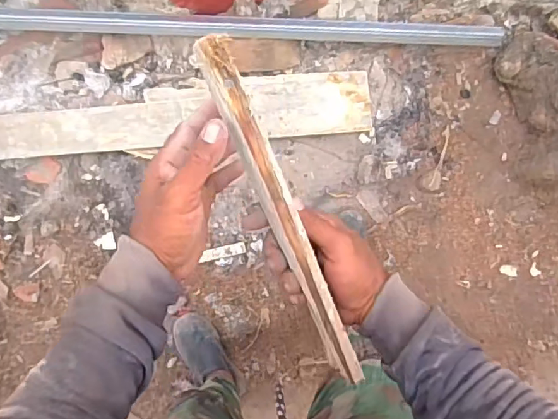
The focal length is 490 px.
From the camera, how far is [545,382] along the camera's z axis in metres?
1.472

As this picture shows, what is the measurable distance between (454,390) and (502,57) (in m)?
1.158

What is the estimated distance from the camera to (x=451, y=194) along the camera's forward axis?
139.4cm

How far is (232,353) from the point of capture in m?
1.376

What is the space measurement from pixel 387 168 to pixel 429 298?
15.25 inches

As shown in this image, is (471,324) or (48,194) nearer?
(48,194)

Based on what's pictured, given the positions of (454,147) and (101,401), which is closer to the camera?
(101,401)

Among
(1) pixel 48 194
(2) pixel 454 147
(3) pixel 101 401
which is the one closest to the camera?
(3) pixel 101 401

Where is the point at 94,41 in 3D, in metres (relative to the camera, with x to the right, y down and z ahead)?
(-0.475, -0.432, 1.273)

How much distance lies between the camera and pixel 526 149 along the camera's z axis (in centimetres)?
139.8

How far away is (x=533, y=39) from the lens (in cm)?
129.7

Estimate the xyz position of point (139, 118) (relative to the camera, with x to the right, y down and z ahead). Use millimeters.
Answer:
(-359, -234, 1273)

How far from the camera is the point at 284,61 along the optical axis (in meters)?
1.281

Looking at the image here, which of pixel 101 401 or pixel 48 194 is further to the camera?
pixel 48 194

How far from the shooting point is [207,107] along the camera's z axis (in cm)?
46.6

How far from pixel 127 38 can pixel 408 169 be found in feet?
2.719

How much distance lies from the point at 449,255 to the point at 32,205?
112.9 cm

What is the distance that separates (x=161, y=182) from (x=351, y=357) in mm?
237

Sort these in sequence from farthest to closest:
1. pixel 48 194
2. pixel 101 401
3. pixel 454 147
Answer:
pixel 454 147, pixel 48 194, pixel 101 401

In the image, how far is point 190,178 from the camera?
1.286 feet

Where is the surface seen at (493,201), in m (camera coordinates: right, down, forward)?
(0.621, -0.023, 1.425)

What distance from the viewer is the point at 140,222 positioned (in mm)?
406

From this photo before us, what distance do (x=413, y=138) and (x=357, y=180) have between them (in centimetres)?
20.3
